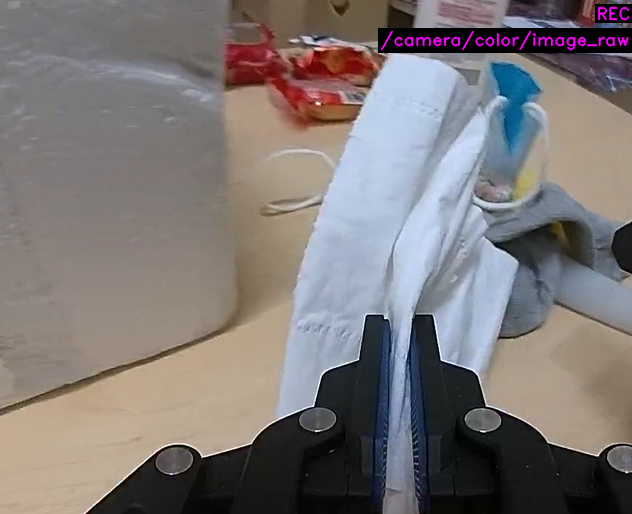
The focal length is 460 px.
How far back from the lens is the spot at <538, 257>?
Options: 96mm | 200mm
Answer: 200mm
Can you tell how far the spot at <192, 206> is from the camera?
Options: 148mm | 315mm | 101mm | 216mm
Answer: 148mm
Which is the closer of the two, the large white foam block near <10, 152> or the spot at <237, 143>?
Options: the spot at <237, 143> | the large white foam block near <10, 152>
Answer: the large white foam block near <10, 152>
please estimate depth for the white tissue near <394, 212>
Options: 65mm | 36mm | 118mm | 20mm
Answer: 118mm
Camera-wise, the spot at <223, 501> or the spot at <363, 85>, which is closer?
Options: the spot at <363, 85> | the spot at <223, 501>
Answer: the spot at <223, 501>
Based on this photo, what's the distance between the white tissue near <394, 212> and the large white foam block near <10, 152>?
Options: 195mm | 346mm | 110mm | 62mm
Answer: 110mm
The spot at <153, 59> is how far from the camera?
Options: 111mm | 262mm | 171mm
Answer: 111mm
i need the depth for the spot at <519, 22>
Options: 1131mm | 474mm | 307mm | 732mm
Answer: 732mm
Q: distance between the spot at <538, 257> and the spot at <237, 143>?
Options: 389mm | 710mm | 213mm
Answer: 213mm
